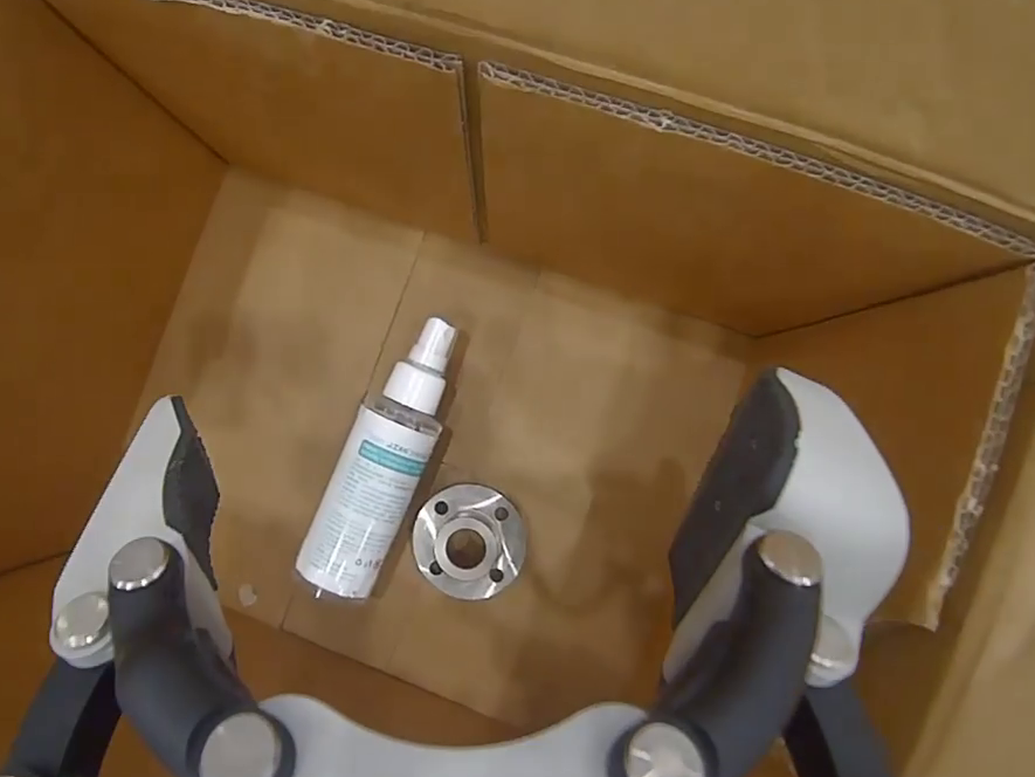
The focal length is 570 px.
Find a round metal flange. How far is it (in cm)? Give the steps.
Location: (468, 529)
Endpoints: (469, 483), (469, 599)
Apparent size = 599 - 483 = 116 px
Actual size: about 5.4 cm
Distance = focal length * actual size / apparent size = 570 * 5.4 / 116 = 26.5 cm
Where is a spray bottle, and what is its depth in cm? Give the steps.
Location: (390, 444)
Endpoints: (326, 597), (442, 319)
Apparent size = sqrt((442 - 326)^2 + (597 - 319)^2) = 301 px
Actual size: about 13.4 cm
Distance = focal length * actual size / apparent size = 570 * 13.4 / 301 = 25.4 cm
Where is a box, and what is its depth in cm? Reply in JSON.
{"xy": [5, 126], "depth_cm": 17.4}
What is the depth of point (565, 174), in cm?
17.4
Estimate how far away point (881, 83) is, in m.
0.105
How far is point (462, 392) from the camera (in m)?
0.283
